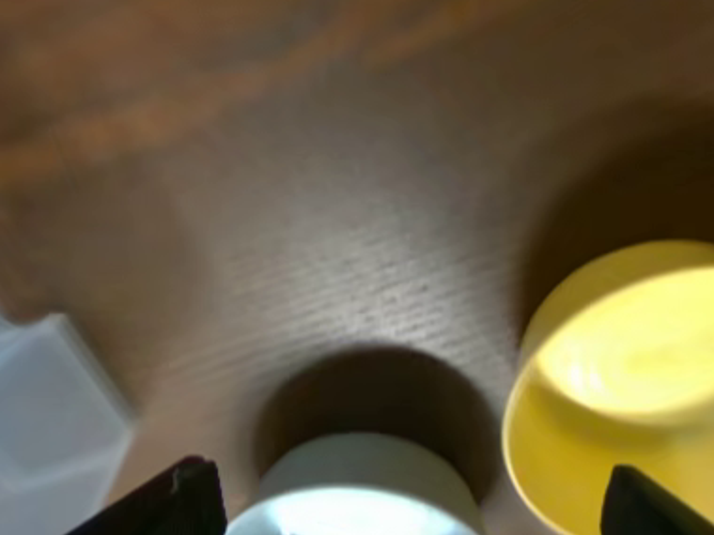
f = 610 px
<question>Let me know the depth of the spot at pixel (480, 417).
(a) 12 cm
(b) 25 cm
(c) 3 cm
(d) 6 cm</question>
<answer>(b)</answer>
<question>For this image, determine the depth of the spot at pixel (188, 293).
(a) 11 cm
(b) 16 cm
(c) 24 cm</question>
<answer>(c)</answer>
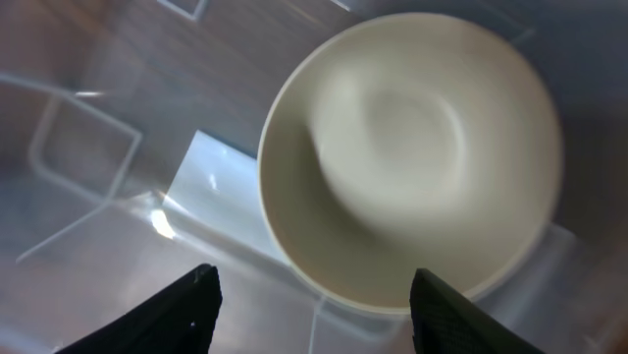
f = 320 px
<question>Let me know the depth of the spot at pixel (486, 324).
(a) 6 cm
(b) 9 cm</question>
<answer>(a)</answer>
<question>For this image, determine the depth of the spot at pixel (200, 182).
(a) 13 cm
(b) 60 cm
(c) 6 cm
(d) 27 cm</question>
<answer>(d)</answer>
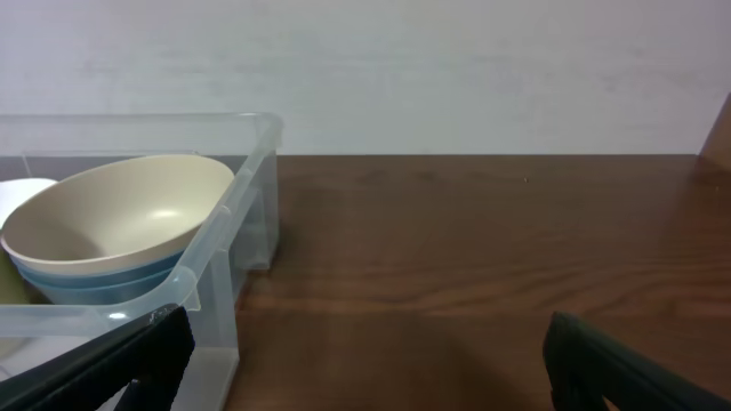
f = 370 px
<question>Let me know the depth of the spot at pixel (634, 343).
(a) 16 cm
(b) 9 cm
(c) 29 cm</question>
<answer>(c)</answer>
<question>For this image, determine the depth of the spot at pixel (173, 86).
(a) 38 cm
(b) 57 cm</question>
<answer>(b)</answer>
